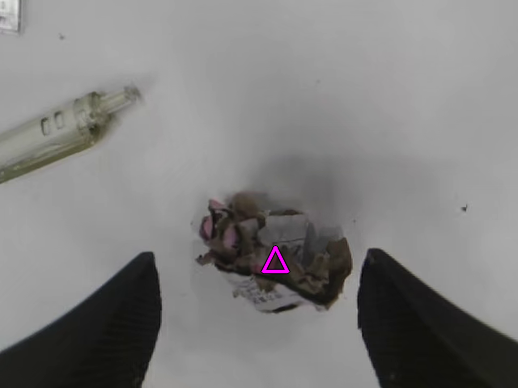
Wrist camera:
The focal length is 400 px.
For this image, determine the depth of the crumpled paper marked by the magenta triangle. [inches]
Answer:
About 5 inches from the camera.
